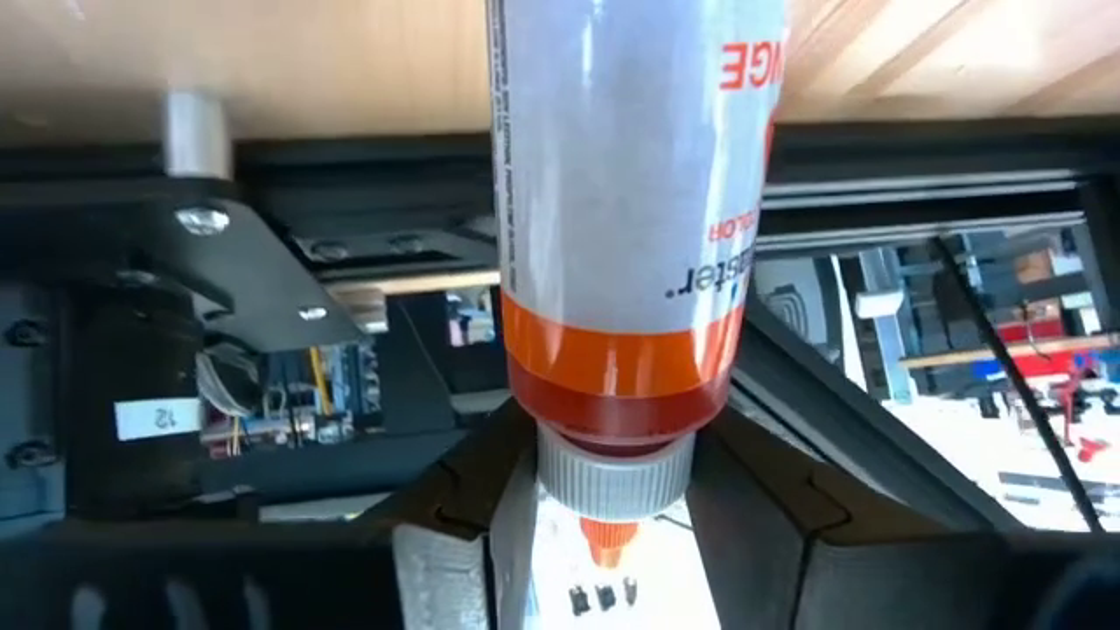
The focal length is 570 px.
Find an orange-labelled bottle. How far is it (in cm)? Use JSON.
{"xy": [636, 81], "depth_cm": 5.8}
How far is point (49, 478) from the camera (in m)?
0.122
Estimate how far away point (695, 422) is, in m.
0.079
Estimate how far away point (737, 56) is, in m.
0.059
